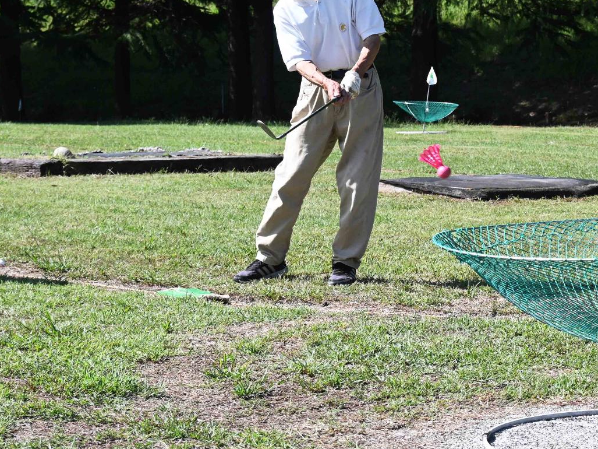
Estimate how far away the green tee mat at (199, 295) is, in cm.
648.0
